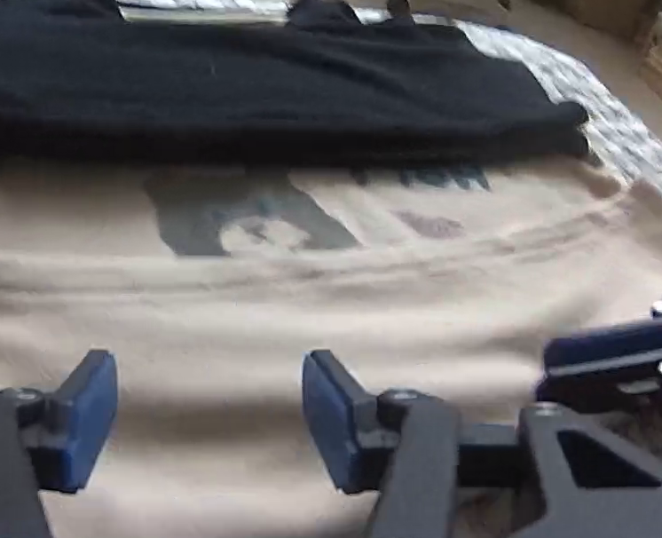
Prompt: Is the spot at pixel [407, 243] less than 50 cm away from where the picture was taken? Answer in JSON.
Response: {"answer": true}

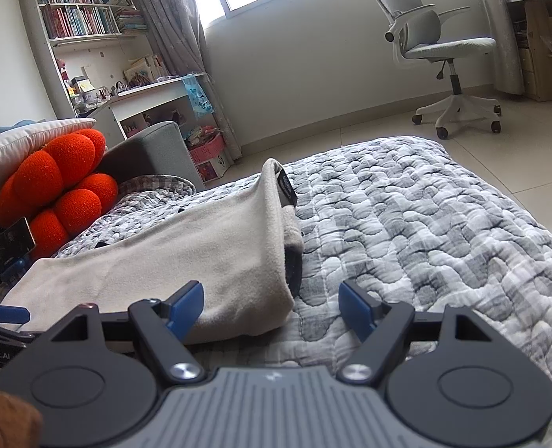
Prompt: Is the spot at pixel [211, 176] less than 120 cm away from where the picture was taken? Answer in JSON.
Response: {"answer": false}

